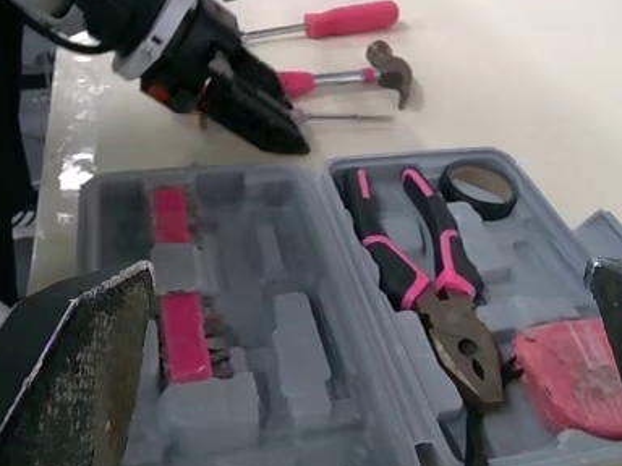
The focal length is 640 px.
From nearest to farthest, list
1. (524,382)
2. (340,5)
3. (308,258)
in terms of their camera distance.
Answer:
(524,382)
(308,258)
(340,5)

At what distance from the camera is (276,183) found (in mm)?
347

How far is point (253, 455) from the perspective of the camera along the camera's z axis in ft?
0.78

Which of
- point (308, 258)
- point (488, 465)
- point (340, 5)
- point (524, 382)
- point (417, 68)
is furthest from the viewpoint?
point (340, 5)

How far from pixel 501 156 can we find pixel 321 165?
0.11 metres

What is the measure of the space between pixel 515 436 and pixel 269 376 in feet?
0.33

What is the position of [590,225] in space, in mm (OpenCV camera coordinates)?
(143, -4, 323)

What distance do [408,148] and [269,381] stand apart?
20.3 centimetres

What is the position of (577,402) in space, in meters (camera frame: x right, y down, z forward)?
(0.107, 0.068, 0.251)

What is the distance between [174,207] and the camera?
0.32 meters

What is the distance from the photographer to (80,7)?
33.4 cm

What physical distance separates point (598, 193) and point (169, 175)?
0.26 m

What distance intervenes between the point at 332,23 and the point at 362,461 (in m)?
0.39

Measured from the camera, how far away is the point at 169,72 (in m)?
0.36

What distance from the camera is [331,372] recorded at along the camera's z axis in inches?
10.27

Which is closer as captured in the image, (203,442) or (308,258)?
(203,442)

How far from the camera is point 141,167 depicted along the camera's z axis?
37.3 centimetres

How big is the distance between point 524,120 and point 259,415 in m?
0.30

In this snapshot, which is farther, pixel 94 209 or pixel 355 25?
pixel 355 25

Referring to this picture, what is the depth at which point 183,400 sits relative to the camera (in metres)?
0.24

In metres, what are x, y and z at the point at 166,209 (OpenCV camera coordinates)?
(-0.074, -0.012, 0.322)

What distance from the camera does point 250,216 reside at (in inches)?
13.19

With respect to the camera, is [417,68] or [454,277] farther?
[417,68]
